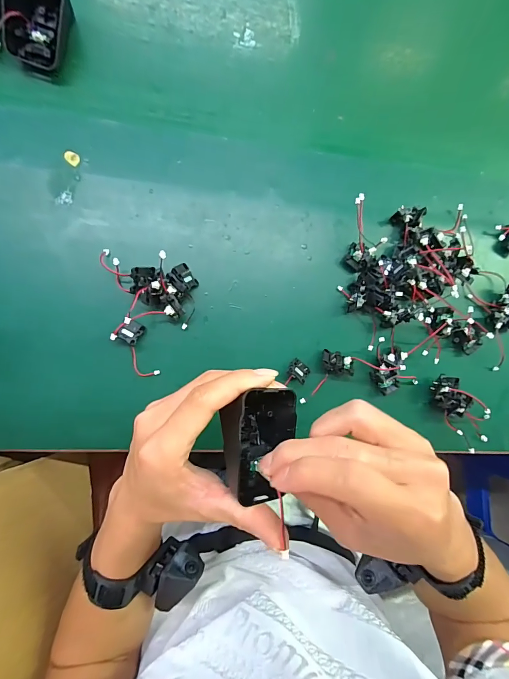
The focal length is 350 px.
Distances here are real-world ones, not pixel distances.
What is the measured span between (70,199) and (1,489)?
10.01 inches

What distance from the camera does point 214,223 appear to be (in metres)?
0.34

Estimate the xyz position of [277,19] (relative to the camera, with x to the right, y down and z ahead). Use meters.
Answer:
(0.024, -0.315, 0.363)

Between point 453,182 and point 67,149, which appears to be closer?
point 67,149

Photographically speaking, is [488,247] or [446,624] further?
[488,247]

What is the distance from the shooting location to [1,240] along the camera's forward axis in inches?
12.50

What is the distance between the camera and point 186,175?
0.34 metres

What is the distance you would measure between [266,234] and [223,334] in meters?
0.10

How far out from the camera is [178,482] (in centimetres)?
20.6

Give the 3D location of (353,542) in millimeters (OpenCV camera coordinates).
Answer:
(57, 116, 190)

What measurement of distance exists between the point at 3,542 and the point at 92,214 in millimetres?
287

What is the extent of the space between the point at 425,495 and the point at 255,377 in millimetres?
107

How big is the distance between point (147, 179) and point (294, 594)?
0.41 metres

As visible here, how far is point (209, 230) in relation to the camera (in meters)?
0.34

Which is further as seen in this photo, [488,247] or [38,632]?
[488,247]

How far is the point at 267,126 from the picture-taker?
0.35m

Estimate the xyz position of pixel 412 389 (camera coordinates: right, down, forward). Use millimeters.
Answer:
(168, 53, 359)

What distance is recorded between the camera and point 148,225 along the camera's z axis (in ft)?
1.09

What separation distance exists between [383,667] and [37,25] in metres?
0.59

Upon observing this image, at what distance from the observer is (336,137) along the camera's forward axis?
0.36m

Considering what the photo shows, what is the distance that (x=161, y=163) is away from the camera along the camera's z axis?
13.26 inches
